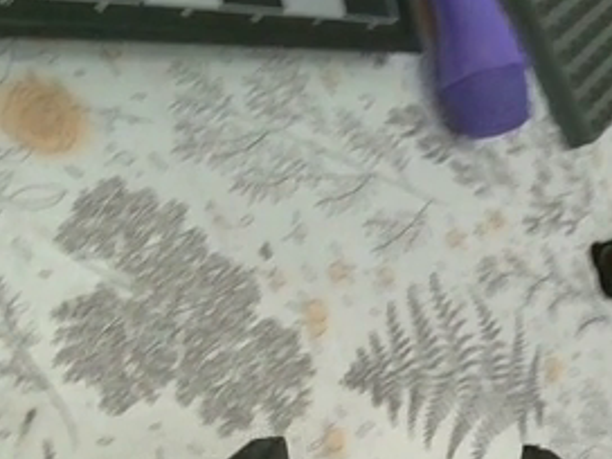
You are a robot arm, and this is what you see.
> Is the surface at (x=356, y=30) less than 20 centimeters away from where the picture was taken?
Nope
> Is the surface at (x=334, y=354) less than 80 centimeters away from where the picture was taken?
Yep
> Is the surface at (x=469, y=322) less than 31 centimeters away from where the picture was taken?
Nope
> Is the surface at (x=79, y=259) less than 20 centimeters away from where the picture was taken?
Nope
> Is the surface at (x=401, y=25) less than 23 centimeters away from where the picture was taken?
Nope
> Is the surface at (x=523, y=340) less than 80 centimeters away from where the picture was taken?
Yep
